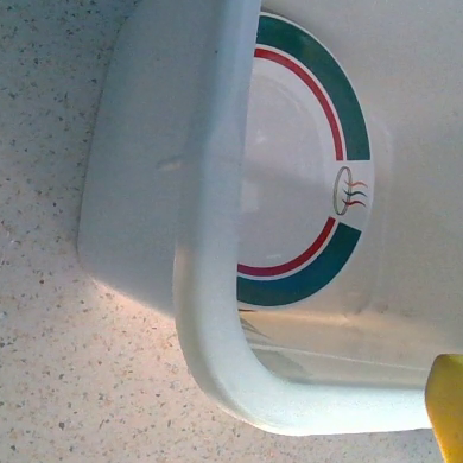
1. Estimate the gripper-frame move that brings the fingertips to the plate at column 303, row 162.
72 millimetres to the right, then 43 millimetres down, then 231 millimetres forward
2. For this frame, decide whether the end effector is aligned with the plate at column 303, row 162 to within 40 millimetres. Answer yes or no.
no
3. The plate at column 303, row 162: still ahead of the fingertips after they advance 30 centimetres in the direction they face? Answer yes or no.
no
